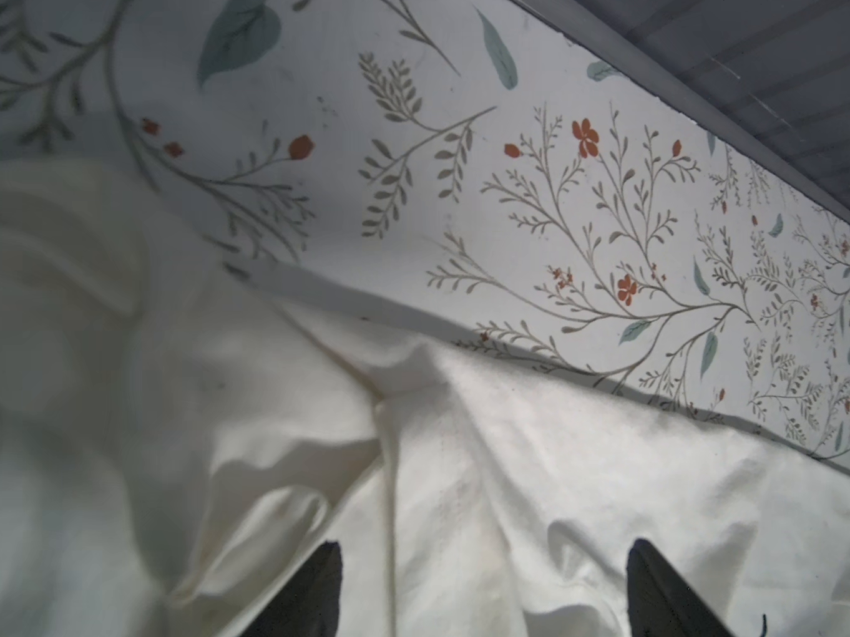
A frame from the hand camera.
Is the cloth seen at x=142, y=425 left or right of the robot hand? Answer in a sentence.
Compared with the jaws, the cloth seen at x=142, y=425 is off to the left.
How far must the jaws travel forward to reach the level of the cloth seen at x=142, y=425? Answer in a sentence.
Ignoring sideways offset, the cloth seen at x=142, y=425 is ahead of the fingertips along the tool axis by 1.1 inches.
